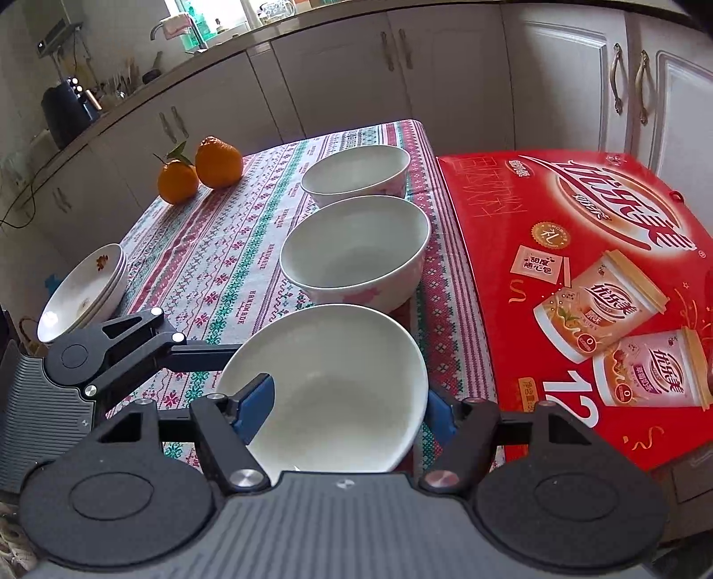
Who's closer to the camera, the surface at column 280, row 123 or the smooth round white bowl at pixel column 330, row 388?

the smooth round white bowl at pixel column 330, row 388

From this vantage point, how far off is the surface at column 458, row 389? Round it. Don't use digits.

nineteen centimetres

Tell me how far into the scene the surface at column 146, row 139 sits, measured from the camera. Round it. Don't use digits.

one hundred two centimetres

